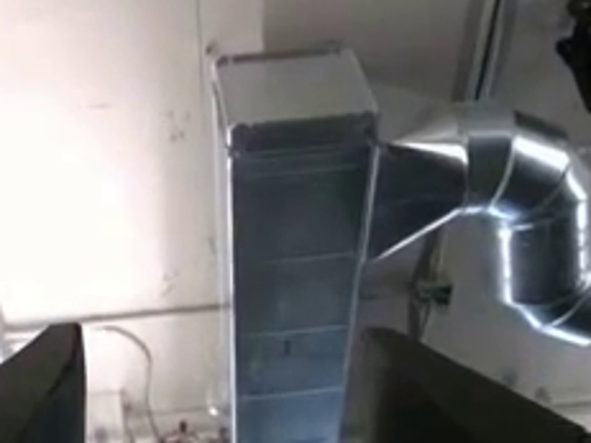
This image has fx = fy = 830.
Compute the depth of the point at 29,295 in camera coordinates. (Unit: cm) Maybe 207.8 cm.
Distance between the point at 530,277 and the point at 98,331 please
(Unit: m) It's about 1.079 m.
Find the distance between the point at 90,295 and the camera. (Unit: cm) Somewhere near 211.8 cm.
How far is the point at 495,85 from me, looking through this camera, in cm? 198.6 cm.
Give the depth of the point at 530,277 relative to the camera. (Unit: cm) Looks like 196.0 cm.
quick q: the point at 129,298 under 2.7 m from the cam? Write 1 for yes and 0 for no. 1
